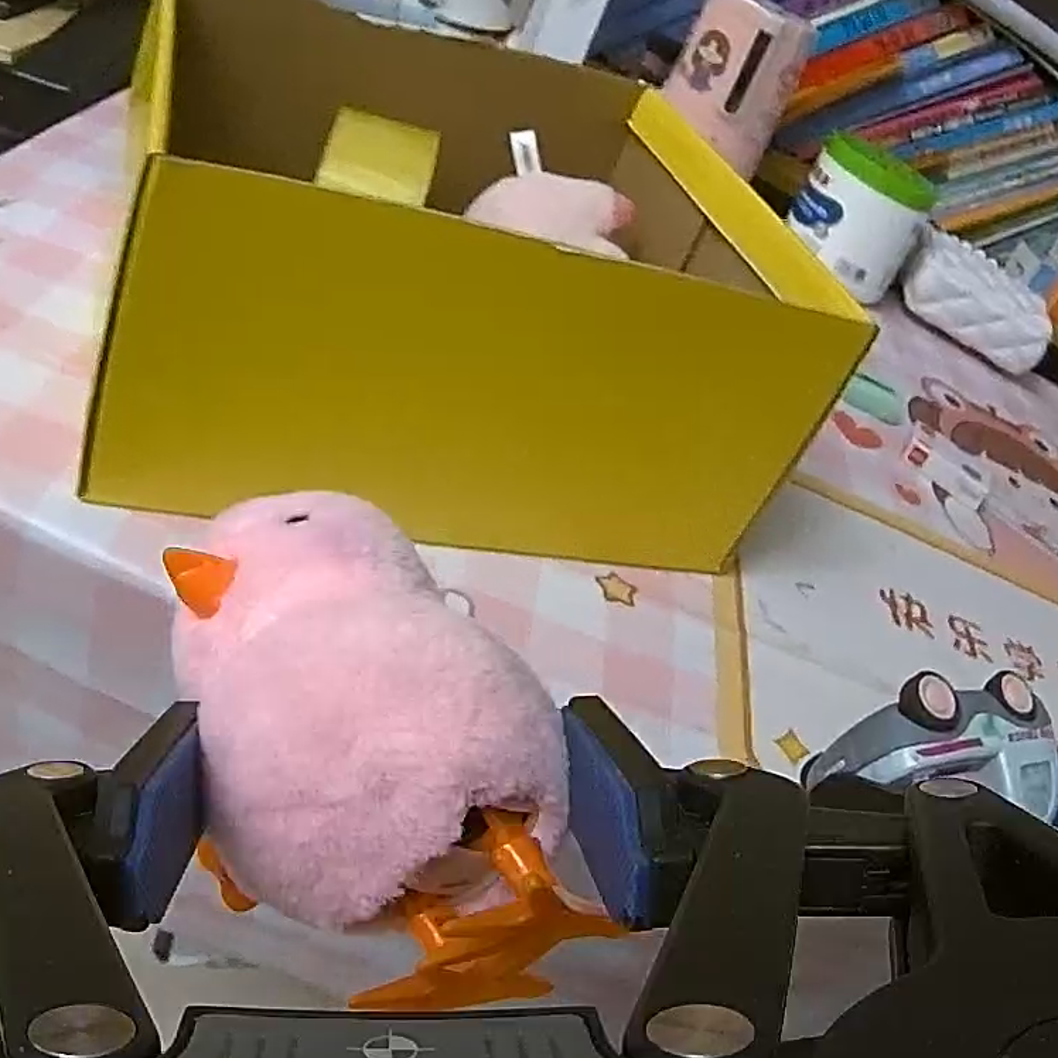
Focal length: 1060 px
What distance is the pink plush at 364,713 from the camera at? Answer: 12.7 centimeters
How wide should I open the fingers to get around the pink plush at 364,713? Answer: 4.3 centimeters
